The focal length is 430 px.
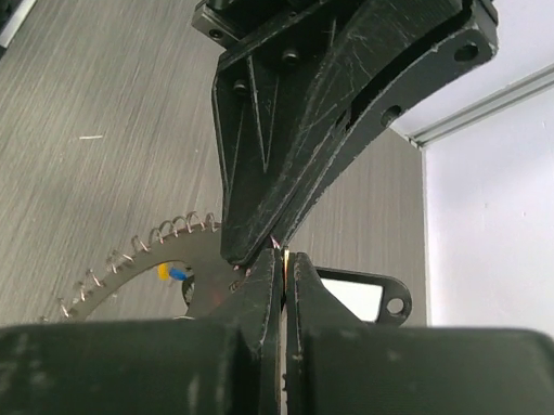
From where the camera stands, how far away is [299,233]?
1.971 feet

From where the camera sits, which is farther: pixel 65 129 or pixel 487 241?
pixel 487 241

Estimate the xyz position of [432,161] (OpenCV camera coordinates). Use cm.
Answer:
(33.8, -9.9, 91.1)

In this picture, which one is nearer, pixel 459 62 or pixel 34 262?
pixel 459 62

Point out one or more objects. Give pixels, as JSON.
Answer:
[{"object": "keyring", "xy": [126, 260]}]

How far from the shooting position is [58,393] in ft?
0.104

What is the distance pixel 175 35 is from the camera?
0.568m

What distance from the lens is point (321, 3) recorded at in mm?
138

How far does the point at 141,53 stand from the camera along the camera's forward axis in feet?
1.726

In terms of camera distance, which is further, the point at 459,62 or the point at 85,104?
the point at 85,104

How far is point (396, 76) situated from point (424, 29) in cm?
1.8

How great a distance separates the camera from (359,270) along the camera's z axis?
657mm

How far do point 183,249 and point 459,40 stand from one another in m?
0.150

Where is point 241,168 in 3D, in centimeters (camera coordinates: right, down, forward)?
(-1.4, -1.6, 17.3)

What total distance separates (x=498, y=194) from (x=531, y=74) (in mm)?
232

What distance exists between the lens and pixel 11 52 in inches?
16.96

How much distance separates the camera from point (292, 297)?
3.91 inches
